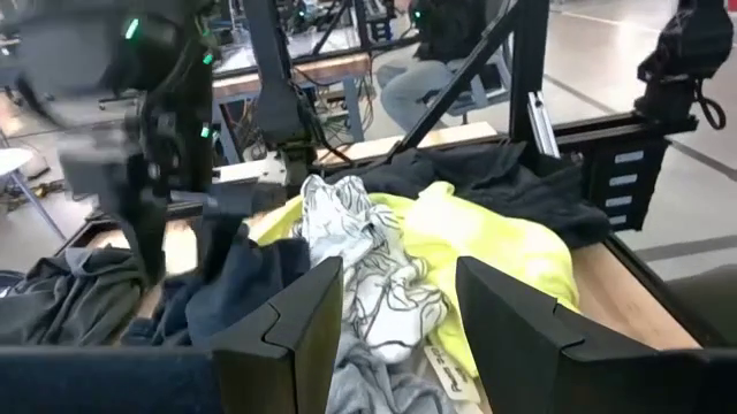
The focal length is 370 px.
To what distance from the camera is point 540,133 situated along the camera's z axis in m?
0.548

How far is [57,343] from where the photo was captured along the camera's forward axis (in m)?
0.379

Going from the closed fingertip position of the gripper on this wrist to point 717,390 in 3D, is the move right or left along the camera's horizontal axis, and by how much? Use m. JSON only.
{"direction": "right", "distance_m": 0.024}

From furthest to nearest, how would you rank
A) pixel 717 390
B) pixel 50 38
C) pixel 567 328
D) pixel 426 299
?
pixel 426 299 → pixel 50 38 → pixel 567 328 → pixel 717 390

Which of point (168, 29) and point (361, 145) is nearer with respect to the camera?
point (168, 29)

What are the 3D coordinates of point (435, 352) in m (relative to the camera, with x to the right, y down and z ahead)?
(0.053, 0.117, 0.306)

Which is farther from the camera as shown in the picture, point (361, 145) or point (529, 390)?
point (361, 145)

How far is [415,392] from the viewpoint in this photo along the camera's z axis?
0.266 m

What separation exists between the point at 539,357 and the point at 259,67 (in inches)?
20.97

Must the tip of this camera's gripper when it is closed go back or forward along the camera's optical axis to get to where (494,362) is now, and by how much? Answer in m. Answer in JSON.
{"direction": "back", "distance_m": 0.028}

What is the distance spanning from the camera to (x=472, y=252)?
12.37 inches

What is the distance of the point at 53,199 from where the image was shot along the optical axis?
2969mm

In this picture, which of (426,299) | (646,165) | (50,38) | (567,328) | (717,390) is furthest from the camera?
(646,165)

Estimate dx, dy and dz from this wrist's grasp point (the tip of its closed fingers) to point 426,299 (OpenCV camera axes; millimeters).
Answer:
(35, 53, 194)

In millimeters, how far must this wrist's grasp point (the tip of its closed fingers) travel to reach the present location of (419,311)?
198

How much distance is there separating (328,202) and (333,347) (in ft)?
0.989

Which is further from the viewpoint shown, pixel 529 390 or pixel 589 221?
pixel 589 221

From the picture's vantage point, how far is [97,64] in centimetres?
20.8

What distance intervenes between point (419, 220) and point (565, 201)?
0.196 meters

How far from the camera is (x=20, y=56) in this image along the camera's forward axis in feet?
0.677

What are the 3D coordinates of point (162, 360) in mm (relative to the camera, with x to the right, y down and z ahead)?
(-20, 14, 35)

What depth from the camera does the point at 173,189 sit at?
0.902 ft

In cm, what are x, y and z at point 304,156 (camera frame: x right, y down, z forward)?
(-10.7, -8.5, 59.6)

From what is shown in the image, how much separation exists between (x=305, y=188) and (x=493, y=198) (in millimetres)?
221

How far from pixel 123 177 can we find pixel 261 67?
1.083 ft

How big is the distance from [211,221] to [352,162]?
0.384 m

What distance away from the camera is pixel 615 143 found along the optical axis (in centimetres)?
59.7
